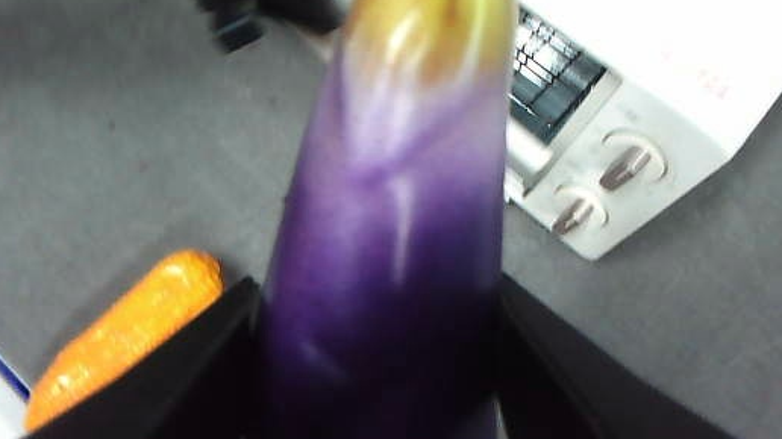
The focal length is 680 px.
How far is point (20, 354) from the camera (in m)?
0.431
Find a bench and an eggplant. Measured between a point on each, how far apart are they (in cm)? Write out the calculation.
Bench: pixel (56, 76), depth ≈ 52.6 cm
Eggplant: pixel (403, 199), depth ≈ 8.8 cm
Difference across the image ≈ 25.0 cm
Depth difference = 52.6 - 8.8 = 43.8 cm
Distance = sqrt(difference across the image^2 + depth difference^2) = sqrt(25.0^2 + 43.8^2) = 50.4 cm
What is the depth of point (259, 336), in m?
0.102
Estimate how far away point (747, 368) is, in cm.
48.9
